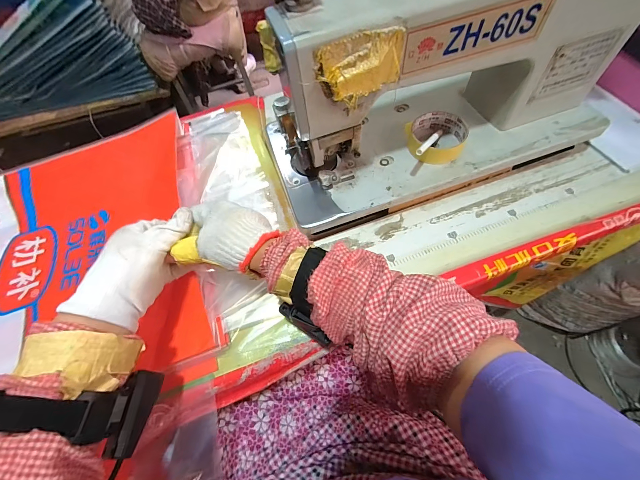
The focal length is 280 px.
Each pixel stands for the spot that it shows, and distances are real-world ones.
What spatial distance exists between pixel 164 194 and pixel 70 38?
1.32 metres

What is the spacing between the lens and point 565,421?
149 mm

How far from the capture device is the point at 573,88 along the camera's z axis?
0.41 metres

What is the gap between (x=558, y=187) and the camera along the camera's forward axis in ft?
1.44

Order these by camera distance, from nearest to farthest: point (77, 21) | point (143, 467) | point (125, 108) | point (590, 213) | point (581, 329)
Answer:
point (143, 467), point (590, 213), point (581, 329), point (77, 21), point (125, 108)

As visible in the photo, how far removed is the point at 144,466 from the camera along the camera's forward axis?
0.31 meters

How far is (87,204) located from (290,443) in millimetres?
479

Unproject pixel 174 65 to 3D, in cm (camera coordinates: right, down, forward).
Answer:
(-65.8, -78.8, 125.1)

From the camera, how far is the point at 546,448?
146 millimetres

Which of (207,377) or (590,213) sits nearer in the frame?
(207,377)

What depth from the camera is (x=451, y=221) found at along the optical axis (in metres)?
0.43

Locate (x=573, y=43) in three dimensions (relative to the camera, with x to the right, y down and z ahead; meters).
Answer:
(0.309, -0.241, 0.339)

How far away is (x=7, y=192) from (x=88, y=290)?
1.451ft

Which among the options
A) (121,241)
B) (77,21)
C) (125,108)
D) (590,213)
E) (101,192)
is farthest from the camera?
(125,108)

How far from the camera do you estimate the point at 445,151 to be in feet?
1.35

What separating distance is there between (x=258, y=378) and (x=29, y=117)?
1.83 meters

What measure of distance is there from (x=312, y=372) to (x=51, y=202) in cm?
52.4

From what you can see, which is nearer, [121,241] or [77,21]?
[121,241]

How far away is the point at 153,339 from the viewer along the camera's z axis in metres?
0.34

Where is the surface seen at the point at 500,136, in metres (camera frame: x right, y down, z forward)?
(0.281, -0.161, 0.433)

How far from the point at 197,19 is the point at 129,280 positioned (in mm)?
1404

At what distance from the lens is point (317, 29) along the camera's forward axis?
252 mm
